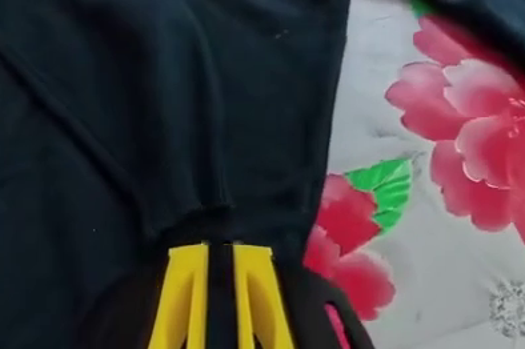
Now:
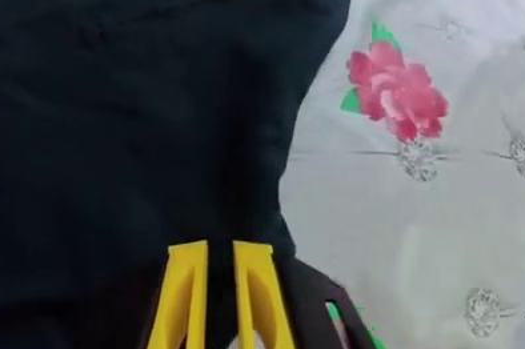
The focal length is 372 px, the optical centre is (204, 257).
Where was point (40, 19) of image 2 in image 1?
out of view
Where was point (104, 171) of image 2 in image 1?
out of view
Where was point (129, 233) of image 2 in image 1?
out of view
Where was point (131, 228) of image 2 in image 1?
out of view
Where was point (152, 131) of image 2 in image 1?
out of view
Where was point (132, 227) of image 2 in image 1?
out of view
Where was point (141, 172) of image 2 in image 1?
out of view
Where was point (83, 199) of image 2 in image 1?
out of view
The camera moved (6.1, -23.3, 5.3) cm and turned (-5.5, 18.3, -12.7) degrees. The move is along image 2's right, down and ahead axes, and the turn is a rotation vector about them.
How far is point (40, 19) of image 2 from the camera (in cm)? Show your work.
In image 1: out of view, so can't triangulate
Depth ≈ 20.7 cm
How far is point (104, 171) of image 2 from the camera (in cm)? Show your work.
In image 1: out of view, so can't triangulate
Depth ≈ 19.9 cm
